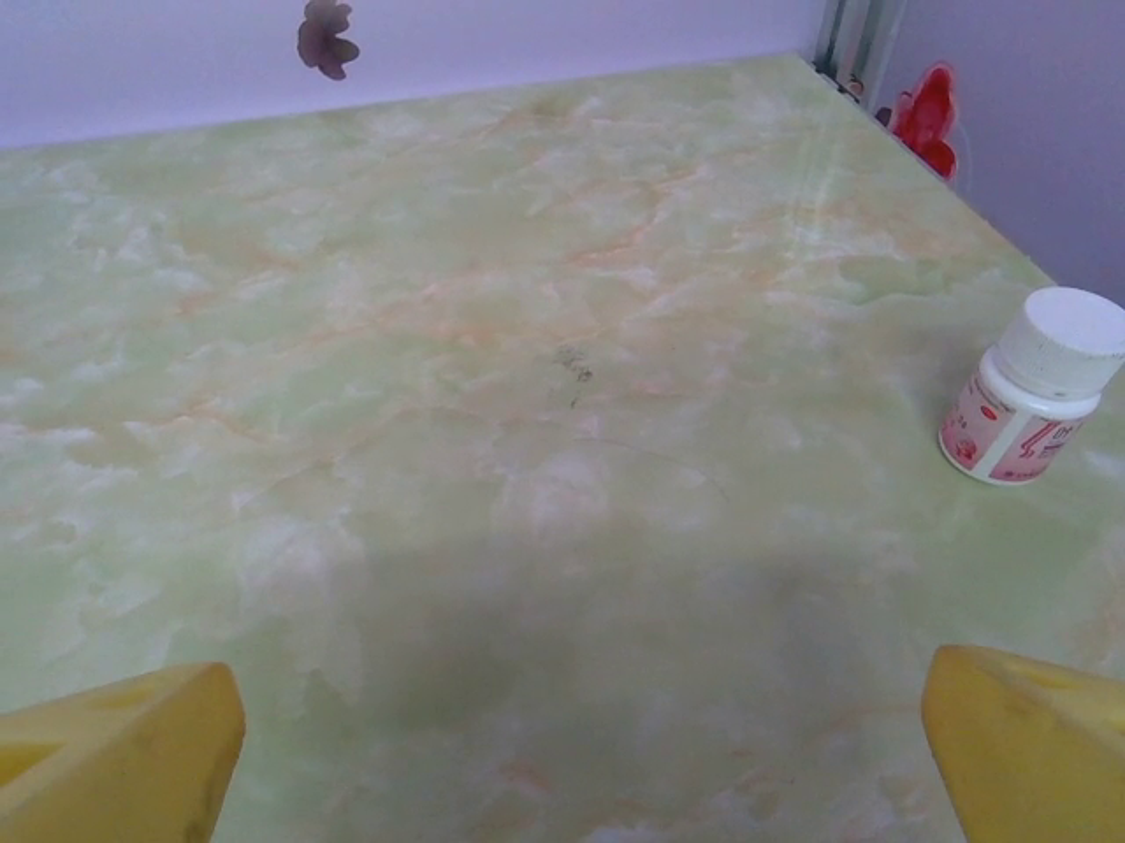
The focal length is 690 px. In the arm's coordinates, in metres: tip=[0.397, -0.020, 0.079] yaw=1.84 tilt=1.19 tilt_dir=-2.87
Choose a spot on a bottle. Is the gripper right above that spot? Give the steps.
Bottle: at (1037, 385)
Where the gripper would land: (588, 819)
Gap right in the picture ≈ 0.116 m
Gap up in the picture ≈ 0.085 m
Picture right, in the arm's axes = (cos(yaw), sin(yaw)) = (cos(1.84), sin(1.84)) = (-0.266, 0.964)
Picture up, in the arm's axes = (-sin(yaw), cos(yaw)) = (-0.964, -0.266)
Move = gap right × picture right + gap up × picture up = 0.116 × (-0.266, 0.964) + 0.085 × (-0.964, -0.266) = (-0.113, 0.089) m
Goal = tip + move = (0.397, -0.020) + (-0.113, 0.089) = (0.284, 0.069) m
Distance to move = √((-0.113)² + 0.089²) = 0.144 m
Lined up (within 0.02 m)? 0.144 ≥ 0.02, so no
